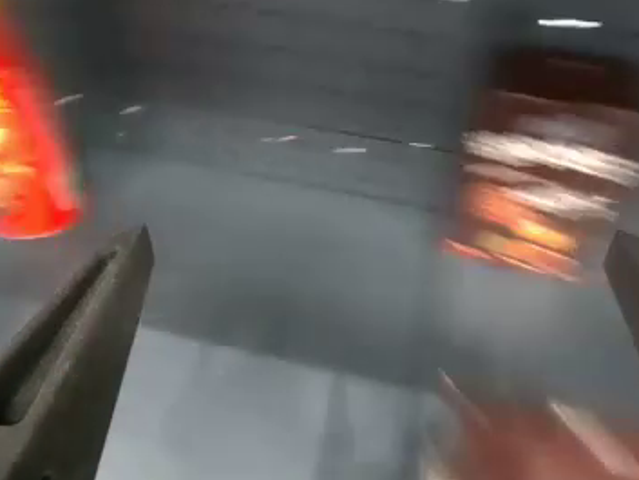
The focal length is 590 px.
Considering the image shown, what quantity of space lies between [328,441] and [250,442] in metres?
0.050

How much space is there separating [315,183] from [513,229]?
16.7 centimetres

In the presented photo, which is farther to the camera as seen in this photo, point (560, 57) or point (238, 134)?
point (238, 134)

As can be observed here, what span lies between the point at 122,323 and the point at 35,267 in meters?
0.393

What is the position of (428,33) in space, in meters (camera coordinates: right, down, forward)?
(0.072, -0.136, 0.393)

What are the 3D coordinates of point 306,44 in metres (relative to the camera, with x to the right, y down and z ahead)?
(-0.009, -0.134, 0.411)

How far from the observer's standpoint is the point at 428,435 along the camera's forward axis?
1.262ft

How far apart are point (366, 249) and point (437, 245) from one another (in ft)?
0.196

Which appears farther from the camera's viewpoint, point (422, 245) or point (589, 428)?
point (422, 245)

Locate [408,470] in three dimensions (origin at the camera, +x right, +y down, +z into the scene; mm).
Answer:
(57, 148, 370)

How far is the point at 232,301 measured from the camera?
1.462 feet

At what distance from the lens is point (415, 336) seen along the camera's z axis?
1.420 ft

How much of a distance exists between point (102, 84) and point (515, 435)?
0.398m

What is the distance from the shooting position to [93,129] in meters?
0.503

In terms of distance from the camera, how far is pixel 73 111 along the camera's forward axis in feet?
1.614

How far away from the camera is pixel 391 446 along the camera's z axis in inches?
14.94

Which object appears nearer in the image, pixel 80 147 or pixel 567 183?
pixel 567 183

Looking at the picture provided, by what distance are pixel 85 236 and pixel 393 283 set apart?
0.248 meters

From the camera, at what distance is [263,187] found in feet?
1.696

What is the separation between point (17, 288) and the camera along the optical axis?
0.444 m

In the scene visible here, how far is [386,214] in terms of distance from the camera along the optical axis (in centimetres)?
50.8
